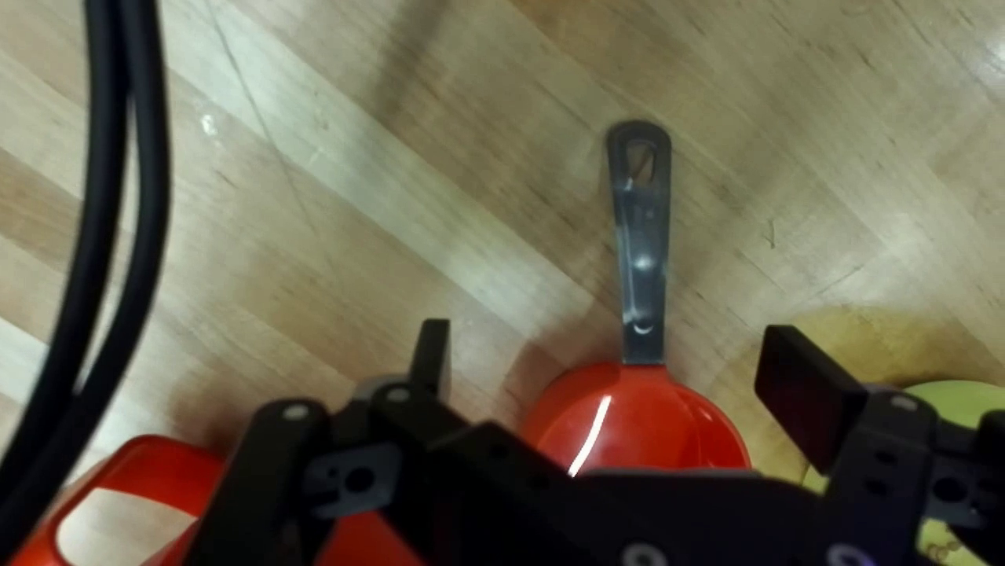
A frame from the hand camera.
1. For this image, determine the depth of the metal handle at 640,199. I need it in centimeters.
About 17.8 centimeters from the camera.
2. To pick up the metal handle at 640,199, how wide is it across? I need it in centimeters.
roughly 1.5 centimeters
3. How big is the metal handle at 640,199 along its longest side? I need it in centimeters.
It's about 7.7 centimeters long.
